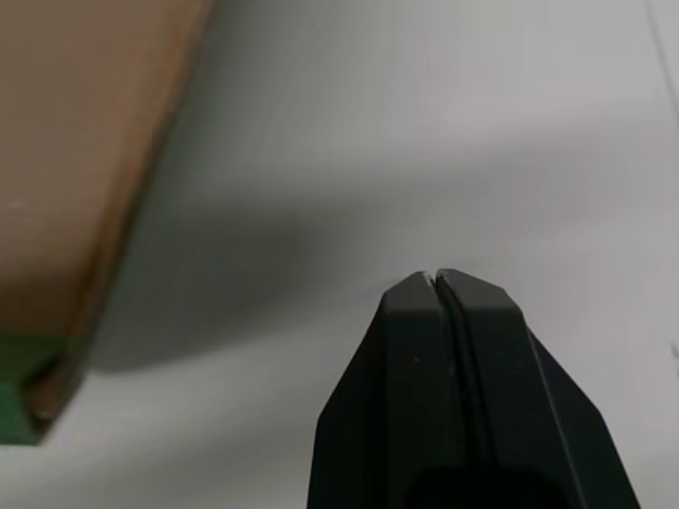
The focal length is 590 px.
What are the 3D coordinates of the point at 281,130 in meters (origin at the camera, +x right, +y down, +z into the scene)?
(-0.011, -0.024, 0.113)

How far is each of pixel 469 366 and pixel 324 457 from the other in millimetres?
19

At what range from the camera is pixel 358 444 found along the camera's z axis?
2.47 inches

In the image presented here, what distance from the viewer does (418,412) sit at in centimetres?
6.2

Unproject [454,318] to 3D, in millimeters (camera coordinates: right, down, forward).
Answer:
(15, 8, 74)

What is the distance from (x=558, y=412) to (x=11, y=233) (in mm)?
88

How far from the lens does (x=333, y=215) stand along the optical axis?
0.381ft

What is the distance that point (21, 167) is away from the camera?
10.2cm

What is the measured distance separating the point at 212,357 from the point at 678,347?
0.11 metres

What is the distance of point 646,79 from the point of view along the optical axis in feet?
0.47

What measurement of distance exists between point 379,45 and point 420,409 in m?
0.08

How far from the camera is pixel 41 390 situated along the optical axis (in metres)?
0.08

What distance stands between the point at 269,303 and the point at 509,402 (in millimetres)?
56

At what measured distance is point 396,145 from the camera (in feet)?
0.40

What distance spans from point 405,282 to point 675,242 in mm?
93

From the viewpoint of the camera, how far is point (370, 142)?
4.71 inches

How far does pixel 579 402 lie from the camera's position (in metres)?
0.07

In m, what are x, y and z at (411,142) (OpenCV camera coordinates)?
(0.015, -0.024, 0.122)
